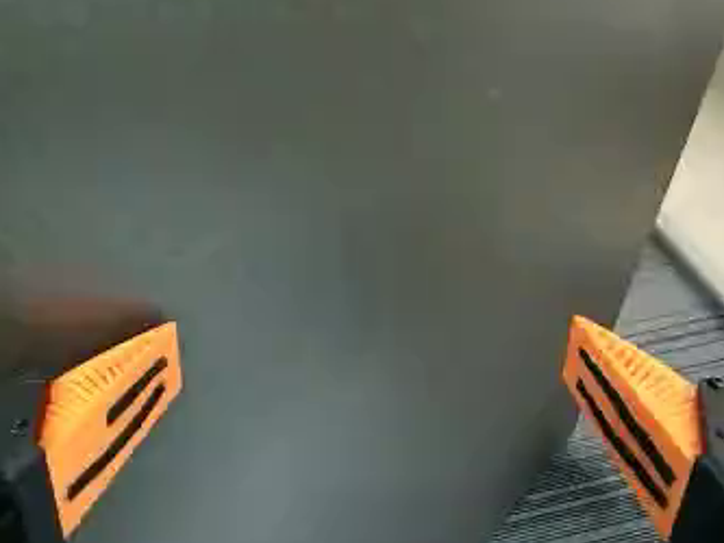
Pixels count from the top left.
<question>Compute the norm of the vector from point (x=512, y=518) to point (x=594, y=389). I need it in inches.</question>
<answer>A straight line from point (x=512, y=518) to point (x=594, y=389) would be 36.2 inches long.</answer>
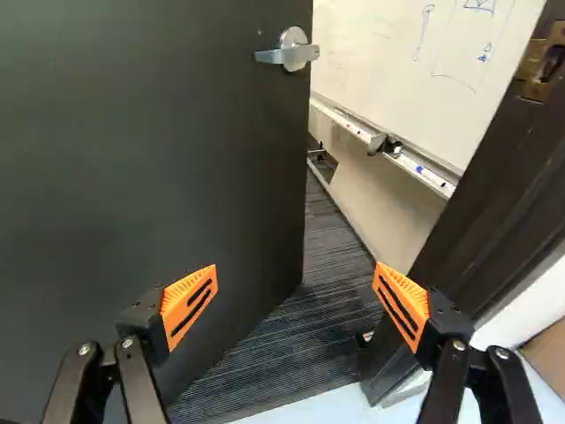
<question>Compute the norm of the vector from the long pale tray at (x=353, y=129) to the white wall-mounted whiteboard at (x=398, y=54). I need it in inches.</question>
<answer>A straight line from the long pale tray at (x=353, y=129) to the white wall-mounted whiteboard at (x=398, y=54) would be 13.7 inches long.</answer>
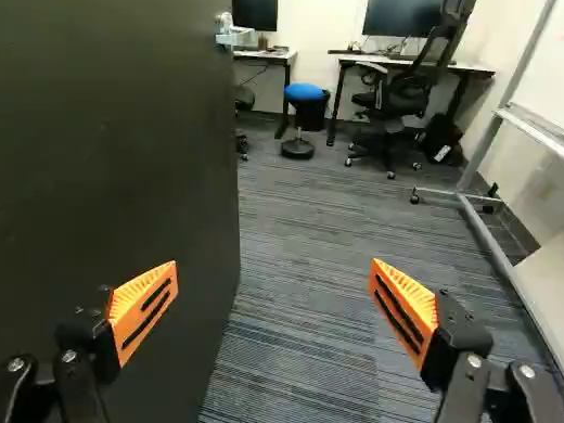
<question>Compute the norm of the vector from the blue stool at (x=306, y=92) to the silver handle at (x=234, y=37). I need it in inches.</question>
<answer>A straight line from the blue stool at (x=306, y=92) to the silver handle at (x=234, y=37) would be 63.4 inches long.</answer>
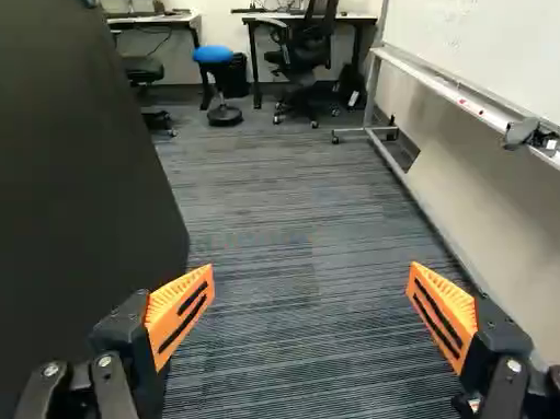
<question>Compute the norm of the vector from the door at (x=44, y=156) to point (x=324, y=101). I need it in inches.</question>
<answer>A straight line from the door at (x=44, y=156) to point (x=324, y=101) would be 111.8 inches long.</answer>
